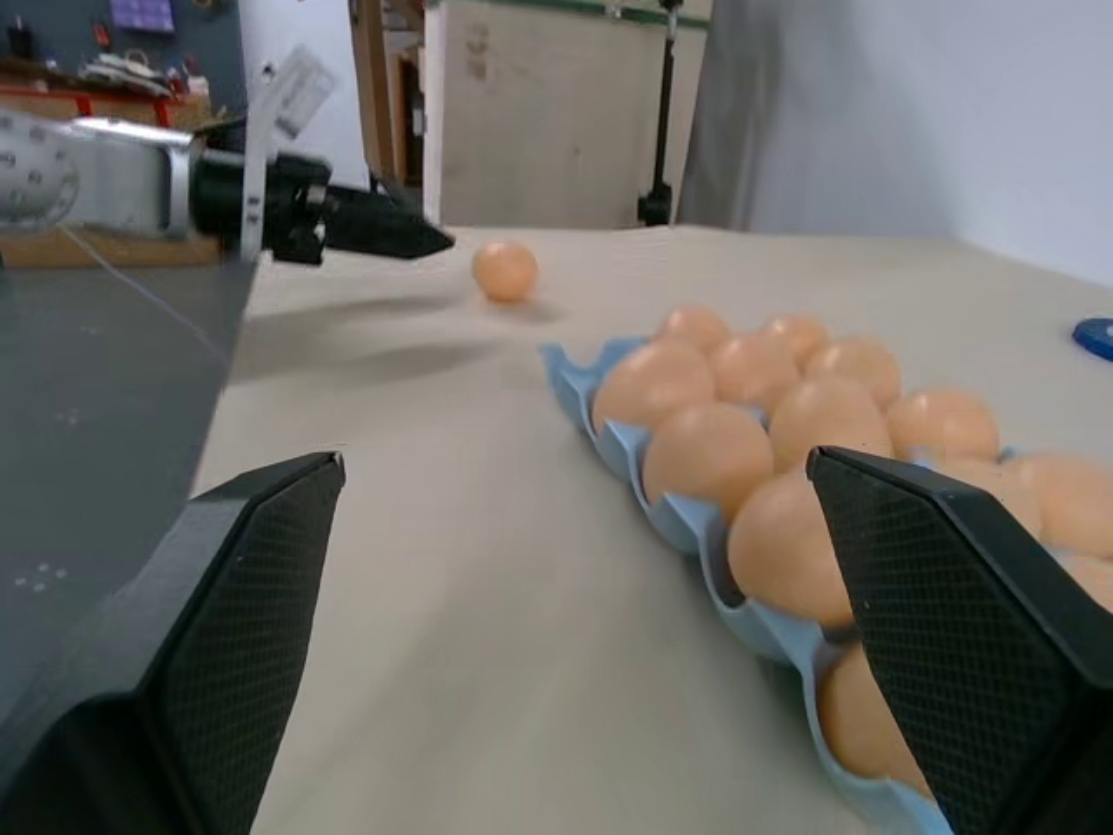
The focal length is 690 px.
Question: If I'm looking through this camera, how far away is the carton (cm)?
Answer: The depth is 20.0 cm.

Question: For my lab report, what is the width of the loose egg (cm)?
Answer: It's about 4.2 cm across.

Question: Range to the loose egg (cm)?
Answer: It's about 43.6 cm away.

